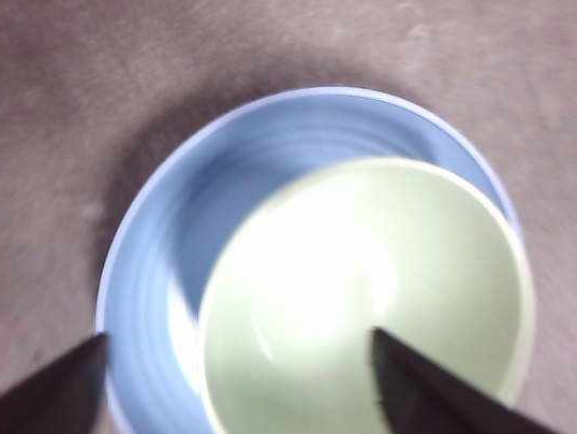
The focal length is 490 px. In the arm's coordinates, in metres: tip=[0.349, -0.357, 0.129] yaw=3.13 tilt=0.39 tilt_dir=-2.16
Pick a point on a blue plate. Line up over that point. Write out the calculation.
Blue plate: at (284, 134)
Spot straight below the gripper: (214, 304)
Gap right in the picture ≈ 0.038 m
Gap up in the picture ≈ 0.066 m
Picture right, in the arm's axes = (cos(yaw), sin(yaw)) = (cos(3.13), sin(3.13)) = (-1.000, 0.012)
Picture up, in the arm's axes = (-sin(yaw), cos(yaw)) = (-0.012, -1.000)
Move = gap right × picture right + gap up × picture up = 0.038 × (-1.000, 0.012) + 0.066 × (-0.012, -1.000) = (-0.039, -0.066) m
New position = tip + move = (0.349, -0.357) + (-0.039, -0.066) = (0.310, -0.423) m
Length of the move = √((-0.039)² + (-0.066)²) = 0.077 m
Lined up before the move (within 0.02 m)? 0.077 ≥ 0.02, so no
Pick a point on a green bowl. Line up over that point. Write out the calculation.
Green bowl: at (391, 244)
Spot straight below the gripper: (214, 304)
Gap right in the picture ≈ 0.090 m
Gap up in the picture ≈ 0.017 m
Picture right, in the arm's axes = (cos(yaw), sin(yaw)) = (cos(3.13), sin(3.13)) = (-1.000, 0.012)
Picture up, in the arm's axes = (-sin(yaw), cos(yaw)) = (-0.012, -1.000)
Move = gap right × picture right + gap up × picture up = 0.090 × (-1.000, 0.012) + 0.017 × (-0.012, -1.000) = (-0.090, -0.016) m
New position = tip + move = (0.349, -0.357) + (-0.090, -0.016) = (0.259, -0.373) m
Length of the move = √((-0.090)² + (-0.016)²) = 0.091 m
Lined up before the move (within 0.02 m)? 0.091 ≥ 0.02, so no
